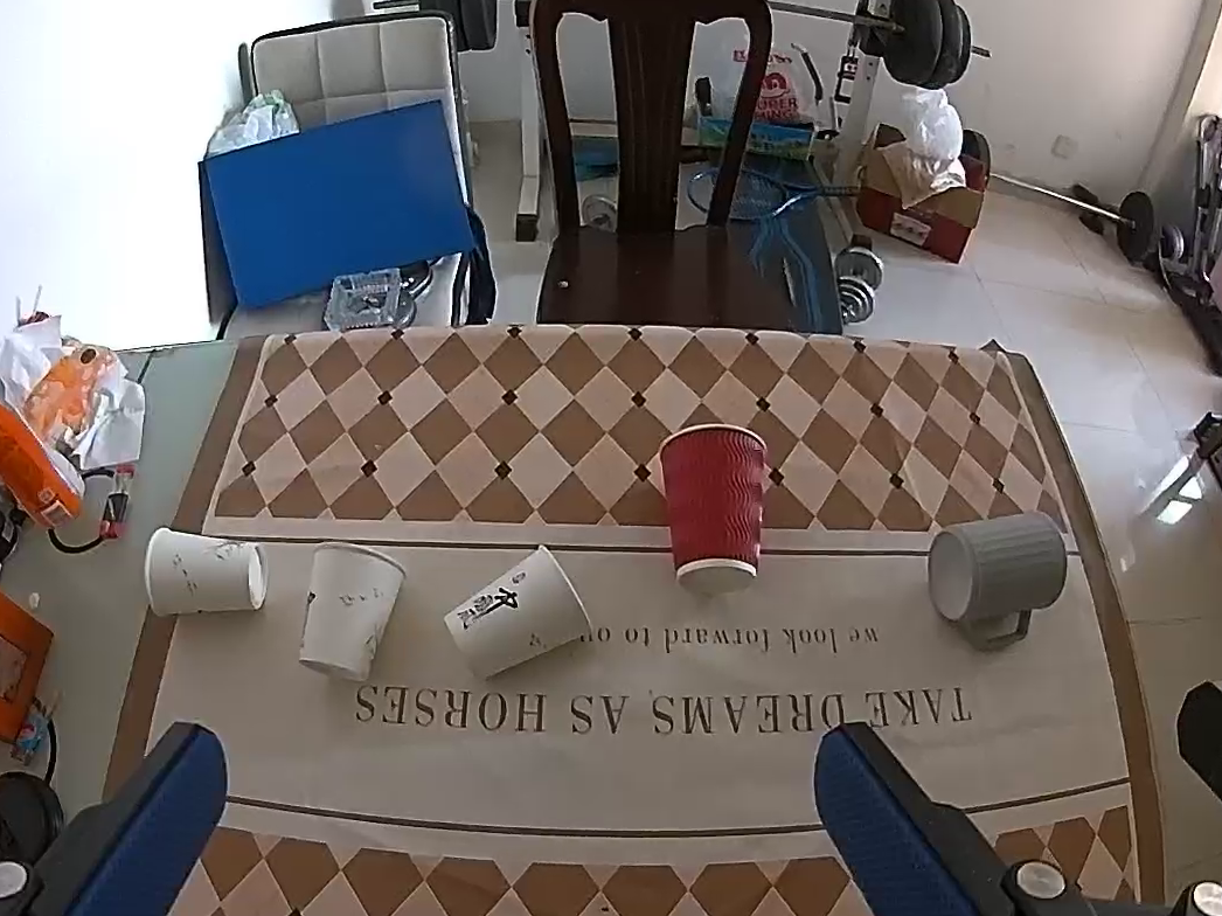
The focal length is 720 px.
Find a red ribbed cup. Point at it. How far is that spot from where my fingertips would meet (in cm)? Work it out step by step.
Where the fingertips would meet: at (513, 700), depth ≈ 13.1 cm
Red ribbed cup: at (713, 512), depth ≈ 52.3 cm
Ahead = object depth − fingertip depth = 52.3 − 13.1 = 39.2 cm
Right of the fingertips ≈ 14.9 cm
Down from the fingertips ≈ -3.6 cm
Total distance = √(ahead² + right² + down²) = √(39.2² + 14.9² + (-3.6)²) = 42.1 cm
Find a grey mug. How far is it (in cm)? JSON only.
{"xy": [997, 570], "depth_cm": 47.1}
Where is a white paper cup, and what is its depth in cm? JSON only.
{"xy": [205, 574], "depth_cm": 53.3}
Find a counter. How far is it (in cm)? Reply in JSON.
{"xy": [1084, 661], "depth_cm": 48.9}
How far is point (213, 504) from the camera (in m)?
0.639
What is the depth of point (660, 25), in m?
1.027
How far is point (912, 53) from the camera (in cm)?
146.7
